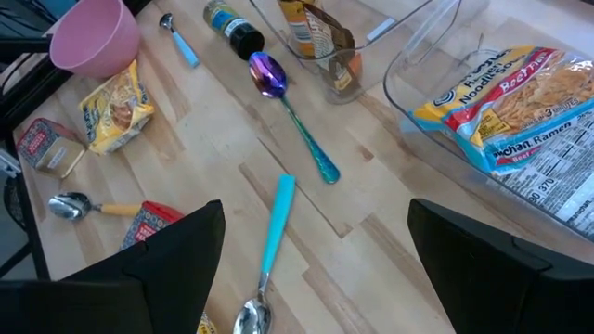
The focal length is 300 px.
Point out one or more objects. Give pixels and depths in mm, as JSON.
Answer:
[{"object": "ramen noodle packet", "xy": [515, 102], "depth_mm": 246}]

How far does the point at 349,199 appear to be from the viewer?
0.330 meters

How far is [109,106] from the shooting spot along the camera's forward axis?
0.439m

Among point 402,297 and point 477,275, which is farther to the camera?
point 402,297

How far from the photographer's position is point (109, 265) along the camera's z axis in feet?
0.204

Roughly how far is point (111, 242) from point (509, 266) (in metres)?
0.470

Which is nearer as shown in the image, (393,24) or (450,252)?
(450,252)

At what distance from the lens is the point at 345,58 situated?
0.306 meters

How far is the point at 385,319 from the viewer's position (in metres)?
0.283

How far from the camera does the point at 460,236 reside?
85 mm

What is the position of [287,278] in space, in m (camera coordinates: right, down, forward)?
(-0.009, 0.122, 0.325)

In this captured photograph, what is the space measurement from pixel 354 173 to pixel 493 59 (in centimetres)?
17.4

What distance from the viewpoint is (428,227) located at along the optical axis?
0.101m

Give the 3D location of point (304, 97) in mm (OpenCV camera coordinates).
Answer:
(12, -85, 389)

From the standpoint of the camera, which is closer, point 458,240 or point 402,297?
point 458,240

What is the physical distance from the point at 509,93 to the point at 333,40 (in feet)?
0.525

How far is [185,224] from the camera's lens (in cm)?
8.4

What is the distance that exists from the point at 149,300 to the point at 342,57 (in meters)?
0.290
